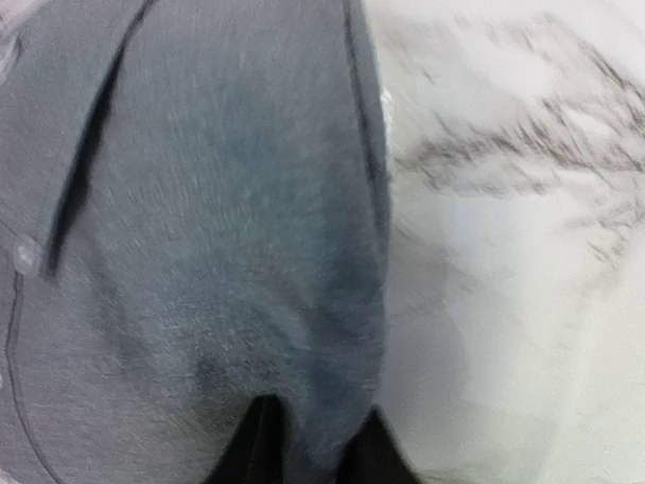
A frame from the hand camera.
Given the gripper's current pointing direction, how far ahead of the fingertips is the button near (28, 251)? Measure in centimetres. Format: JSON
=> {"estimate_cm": 3.8}
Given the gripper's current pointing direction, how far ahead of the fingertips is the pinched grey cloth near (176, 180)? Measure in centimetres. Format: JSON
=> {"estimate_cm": 3.9}
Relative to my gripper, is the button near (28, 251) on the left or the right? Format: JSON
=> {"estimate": "left"}
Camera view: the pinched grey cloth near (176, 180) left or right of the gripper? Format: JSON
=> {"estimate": "left"}
